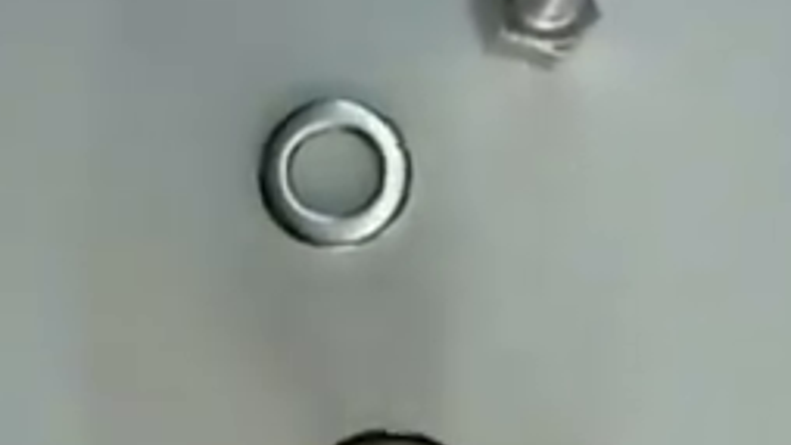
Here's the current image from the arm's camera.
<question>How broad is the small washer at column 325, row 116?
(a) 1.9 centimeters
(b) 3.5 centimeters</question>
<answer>(b) 3.5 centimeters</answer>
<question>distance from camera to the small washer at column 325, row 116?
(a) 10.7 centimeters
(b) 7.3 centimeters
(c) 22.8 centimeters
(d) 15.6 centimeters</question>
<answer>(d) 15.6 centimeters</answer>
